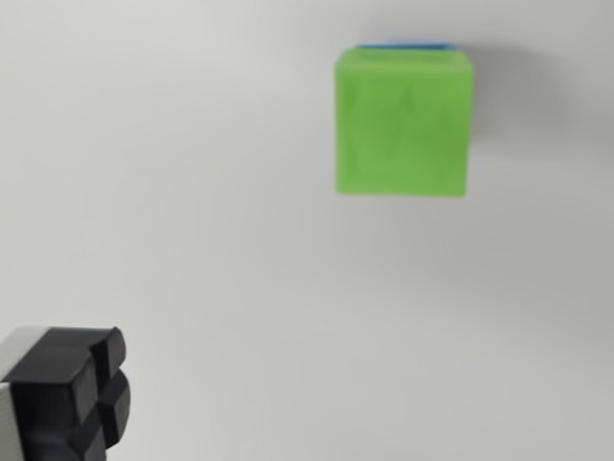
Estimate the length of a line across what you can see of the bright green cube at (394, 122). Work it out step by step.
Physical size ≈ 5.3 cm
Opposite edges: (336, 122), (469, 122)
Size in pixels = 469 - 336 = 133 px
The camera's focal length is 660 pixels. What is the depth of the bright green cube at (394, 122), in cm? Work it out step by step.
Distance from the camera = focal length × physical size / size in pixels = 660 × 5.3 / 133 = 26.3 cm
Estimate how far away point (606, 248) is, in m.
0.389
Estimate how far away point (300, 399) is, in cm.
42.3
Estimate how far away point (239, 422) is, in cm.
42.9
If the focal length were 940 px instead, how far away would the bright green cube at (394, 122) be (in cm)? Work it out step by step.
Distance from the camera = focal length × physical size / size in pixels = 940 × 5.3 / 133 = 37.5 cm
